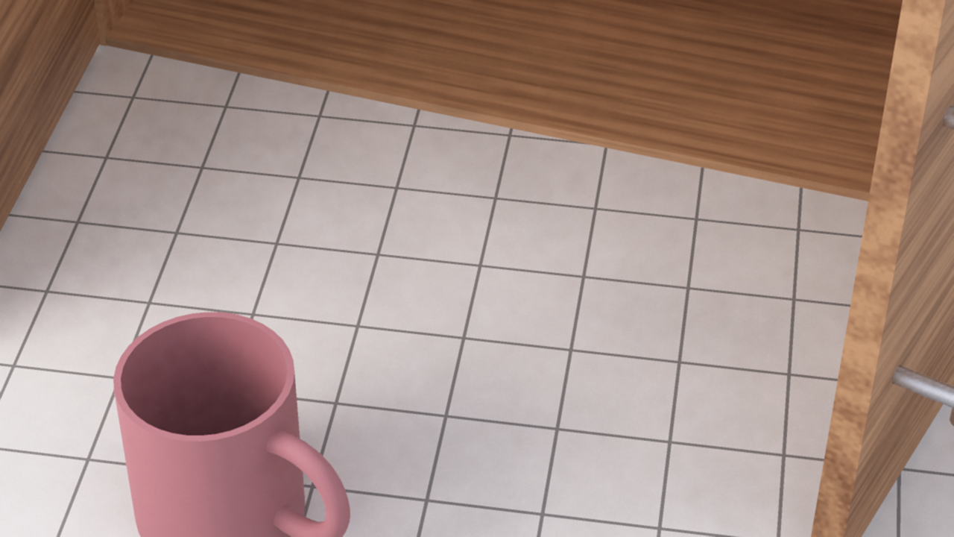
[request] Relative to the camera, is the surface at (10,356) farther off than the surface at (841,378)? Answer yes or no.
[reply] Yes.
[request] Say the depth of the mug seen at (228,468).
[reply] ~839 mm.
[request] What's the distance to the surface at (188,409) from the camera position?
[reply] ~911 mm.
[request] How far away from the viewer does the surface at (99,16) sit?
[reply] ~1137 mm.
